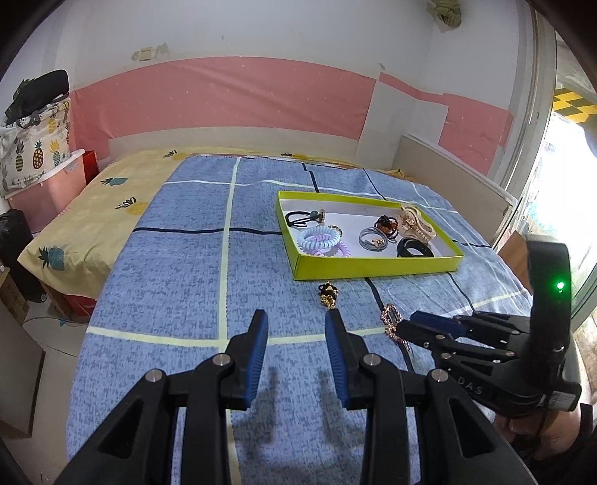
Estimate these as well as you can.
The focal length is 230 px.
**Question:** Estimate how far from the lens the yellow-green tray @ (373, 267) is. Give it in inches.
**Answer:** approx. 9.8 in

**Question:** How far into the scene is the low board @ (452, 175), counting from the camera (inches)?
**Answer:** approx. 37.3 in

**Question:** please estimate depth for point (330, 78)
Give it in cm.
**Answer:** approx. 106.7 cm

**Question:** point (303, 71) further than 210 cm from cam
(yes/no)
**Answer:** no

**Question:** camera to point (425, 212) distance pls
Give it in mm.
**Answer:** approx. 479 mm

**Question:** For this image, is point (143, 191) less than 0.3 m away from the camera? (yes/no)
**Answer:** no

